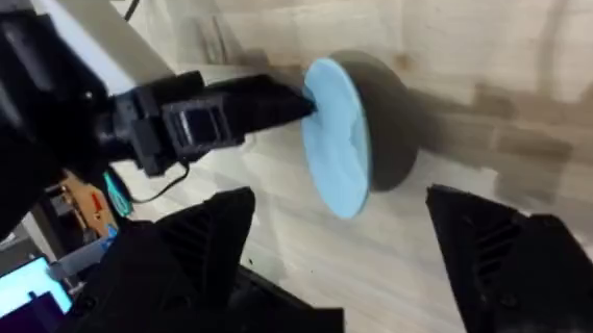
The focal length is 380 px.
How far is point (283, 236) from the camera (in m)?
0.437
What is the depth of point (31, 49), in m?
0.281
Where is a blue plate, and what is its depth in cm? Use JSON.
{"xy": [337, 143], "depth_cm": 28.4}
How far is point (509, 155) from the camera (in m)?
0.222
